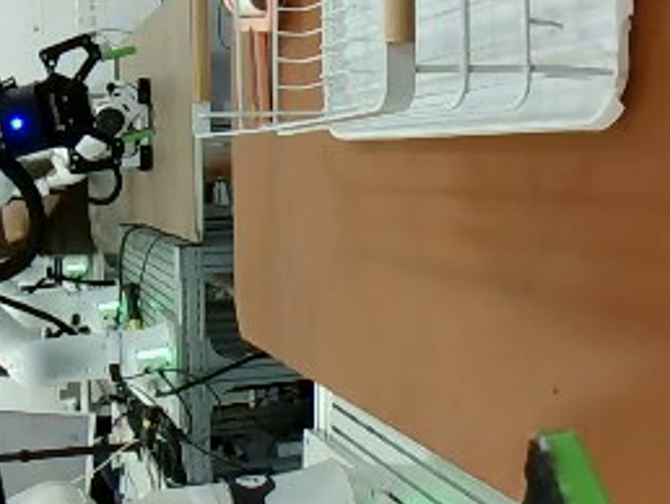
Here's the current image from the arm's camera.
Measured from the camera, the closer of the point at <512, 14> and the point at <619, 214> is the point at <619, 214>.
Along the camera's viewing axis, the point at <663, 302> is 48.2 cm out.
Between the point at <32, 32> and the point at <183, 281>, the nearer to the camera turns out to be the point at <183, 281>.
